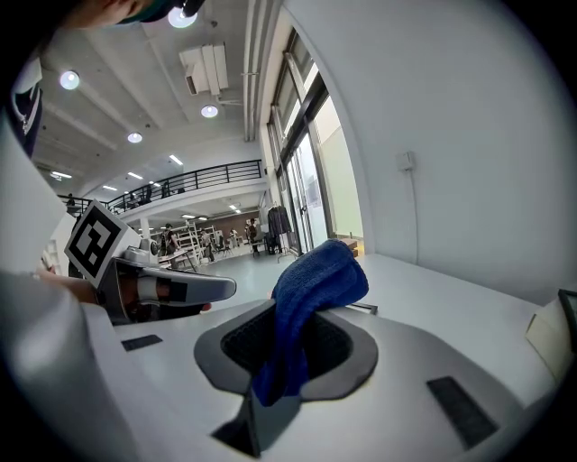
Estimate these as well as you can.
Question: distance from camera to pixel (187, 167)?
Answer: 374.0 centimetres

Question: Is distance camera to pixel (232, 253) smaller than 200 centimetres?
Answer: no

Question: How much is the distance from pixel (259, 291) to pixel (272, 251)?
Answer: 200.2 centimetres

